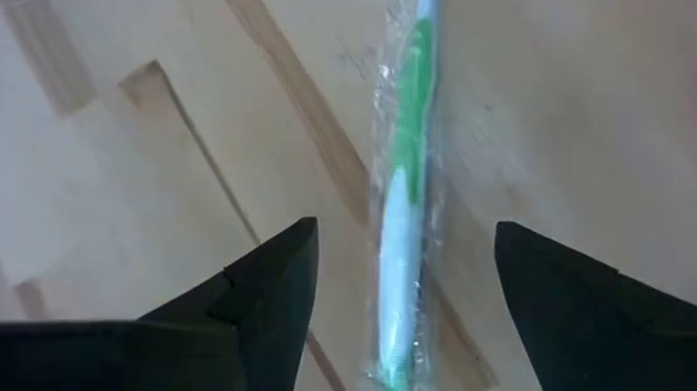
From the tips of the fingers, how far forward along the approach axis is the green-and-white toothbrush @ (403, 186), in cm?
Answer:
3
